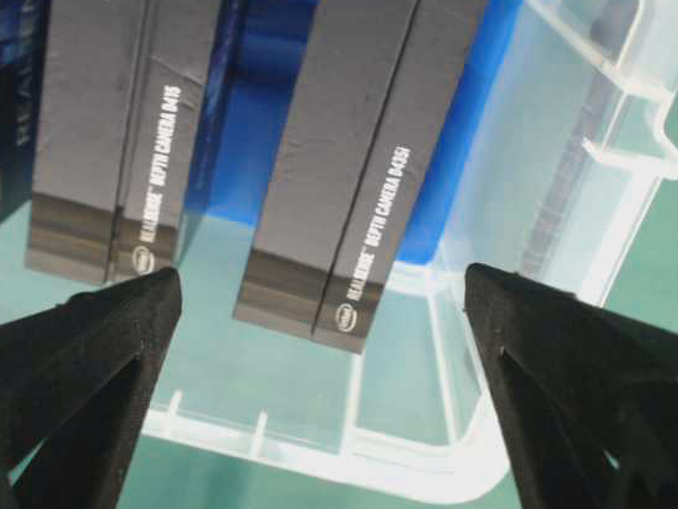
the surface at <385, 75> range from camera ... 10 inches
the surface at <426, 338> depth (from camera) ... 14 inches
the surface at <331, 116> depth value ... 11 inches
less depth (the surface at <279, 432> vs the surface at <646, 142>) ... The surface at <646, 142>
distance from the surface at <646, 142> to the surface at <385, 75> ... 3 inches
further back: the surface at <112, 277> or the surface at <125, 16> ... The surface at <112, 277>
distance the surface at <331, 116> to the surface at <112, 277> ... 4 inches
